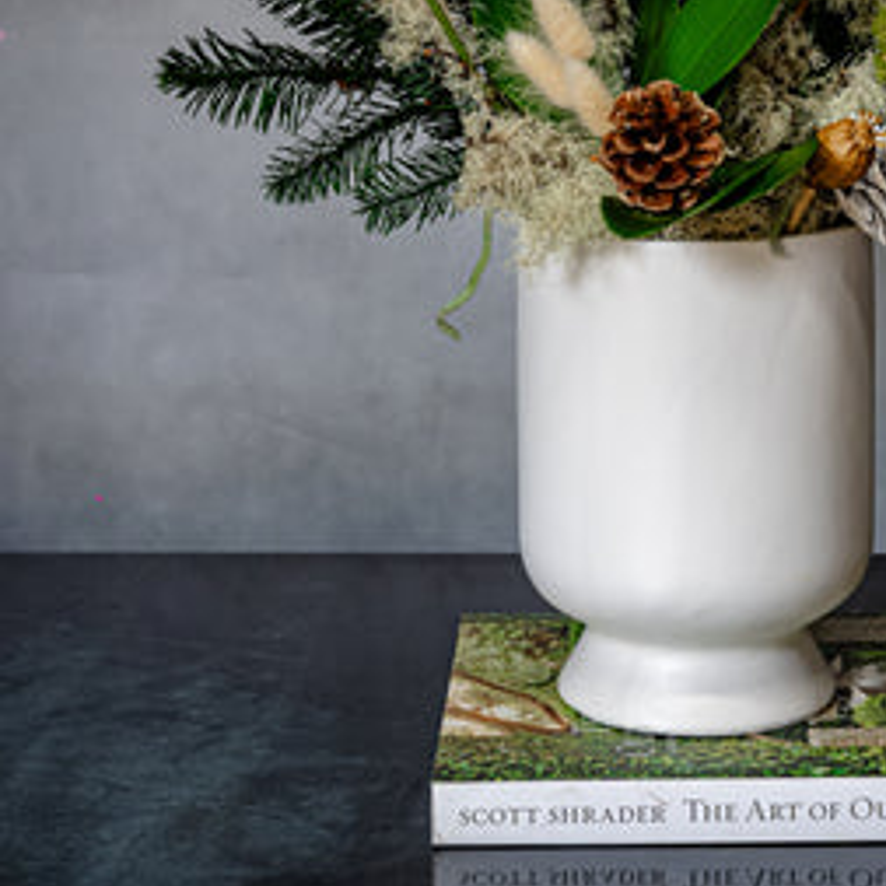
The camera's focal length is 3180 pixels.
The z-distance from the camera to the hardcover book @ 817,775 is 1348mm.
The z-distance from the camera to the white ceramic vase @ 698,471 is 1347mm.
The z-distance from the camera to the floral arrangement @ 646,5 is 1386mm.
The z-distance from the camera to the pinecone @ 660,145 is 1283mm.
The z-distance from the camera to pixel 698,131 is 1291mm.
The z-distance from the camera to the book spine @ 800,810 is 1348mm.
